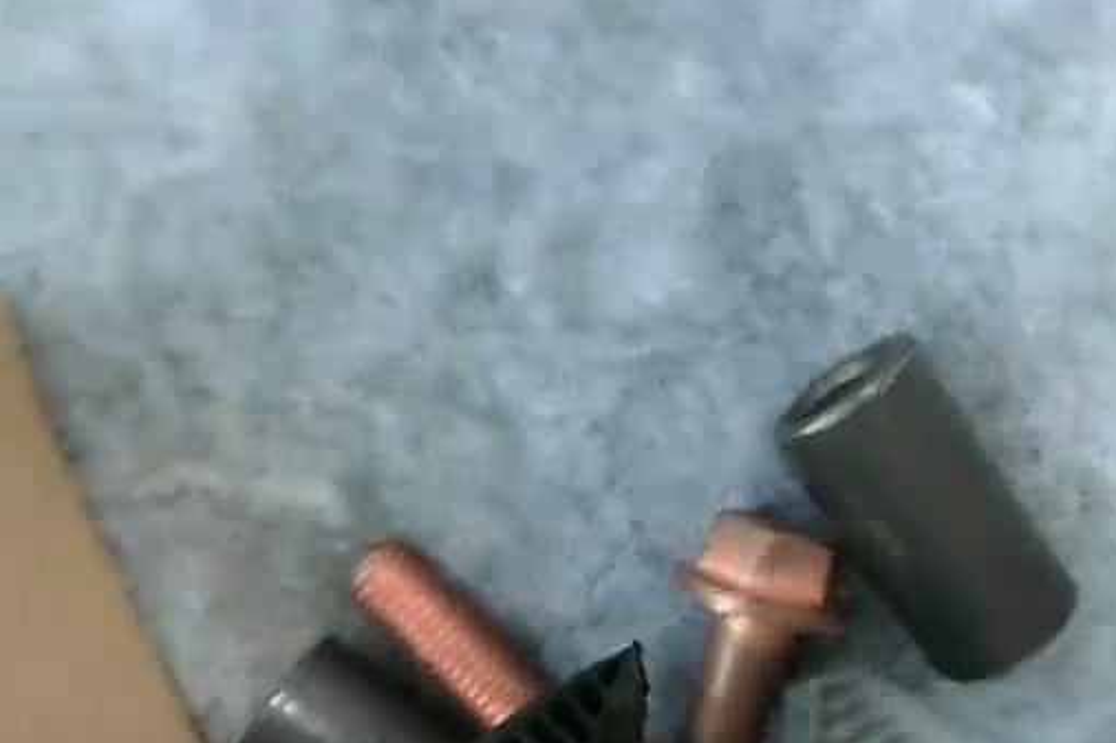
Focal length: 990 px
What would you say the width of the loose sleeve is? Use a full sentence. The true width of the loose sleeve is 17 mm.
depth of the copper bolt
Use a full sentence. In this image, the depth of the copper bolt is roughly 103 mm.
What's the camera's distance to the loose sleeve? Use a full sentence. Seen from the camera, the loose sleeve lies at a depth of 98 mm.
Kindly provide the distance between the copper bolt @ (759, 583) and the loose sleeve @ (925, 510). Use a full sentence. The 3D distance between the copper bolt and the loose sleeve comes to 18 mm.
